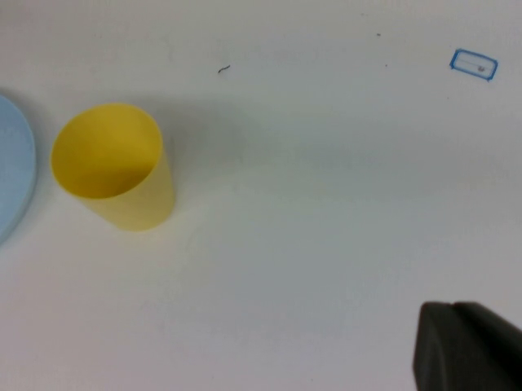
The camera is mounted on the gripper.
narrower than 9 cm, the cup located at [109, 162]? yes
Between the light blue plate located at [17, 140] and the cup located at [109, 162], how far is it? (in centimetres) 10.8 cm
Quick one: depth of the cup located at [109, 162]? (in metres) 0.394 m
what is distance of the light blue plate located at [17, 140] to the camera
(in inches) 17.4 in
